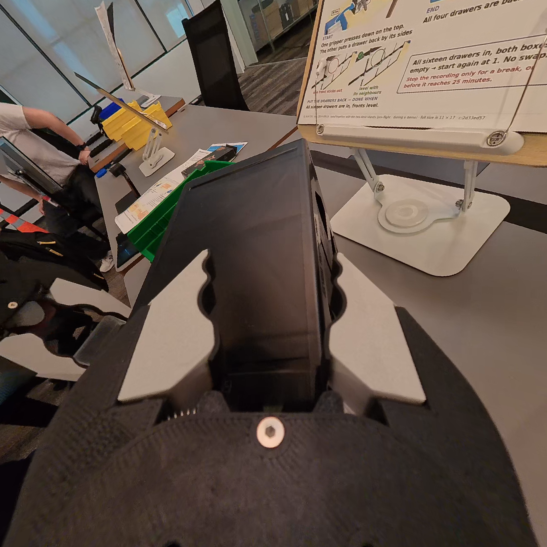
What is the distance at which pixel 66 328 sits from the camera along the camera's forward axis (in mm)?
1060

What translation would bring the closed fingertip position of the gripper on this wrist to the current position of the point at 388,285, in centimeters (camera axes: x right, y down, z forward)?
(16.9, 3.3, 18.7)

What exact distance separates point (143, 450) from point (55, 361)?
0.262 m

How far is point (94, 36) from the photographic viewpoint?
3350 millimetres

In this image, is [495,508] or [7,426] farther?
[7,426]

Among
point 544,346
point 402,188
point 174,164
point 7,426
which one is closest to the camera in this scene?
point 544,346

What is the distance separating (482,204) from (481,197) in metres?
0.016

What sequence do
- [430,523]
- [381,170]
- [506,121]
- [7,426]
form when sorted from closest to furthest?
[430,523] → [506,121] → [381,170] → [7,426]

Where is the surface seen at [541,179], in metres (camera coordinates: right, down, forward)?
(0.394, -0.138, 0.337)

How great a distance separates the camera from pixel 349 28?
28.2cm

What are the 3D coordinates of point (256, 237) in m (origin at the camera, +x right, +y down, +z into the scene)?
(-0.013, -0.028, 0.183)

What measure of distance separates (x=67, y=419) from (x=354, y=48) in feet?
1.353

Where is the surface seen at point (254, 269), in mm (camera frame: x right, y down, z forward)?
(-13, -3, 163)

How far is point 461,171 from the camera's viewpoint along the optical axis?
0.400m

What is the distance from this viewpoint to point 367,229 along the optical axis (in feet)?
1.337

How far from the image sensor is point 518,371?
0.776 ft

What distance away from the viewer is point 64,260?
4.302 feet

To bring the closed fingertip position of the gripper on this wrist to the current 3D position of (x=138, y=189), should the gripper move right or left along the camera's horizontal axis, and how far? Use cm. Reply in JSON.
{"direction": "left", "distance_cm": 58.9}

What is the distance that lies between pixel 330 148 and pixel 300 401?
0.642 m

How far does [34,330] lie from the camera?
0.244 metres

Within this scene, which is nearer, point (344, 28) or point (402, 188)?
point (344, 28)

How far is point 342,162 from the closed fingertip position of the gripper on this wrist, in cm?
49.4

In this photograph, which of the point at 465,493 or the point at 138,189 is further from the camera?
the point at 138,189

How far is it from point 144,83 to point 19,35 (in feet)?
4.688

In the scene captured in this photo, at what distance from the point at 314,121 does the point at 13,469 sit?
685mm

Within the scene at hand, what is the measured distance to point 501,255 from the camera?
0.303 metres

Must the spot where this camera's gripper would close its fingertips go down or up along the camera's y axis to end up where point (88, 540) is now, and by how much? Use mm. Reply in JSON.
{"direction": "down", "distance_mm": 57}
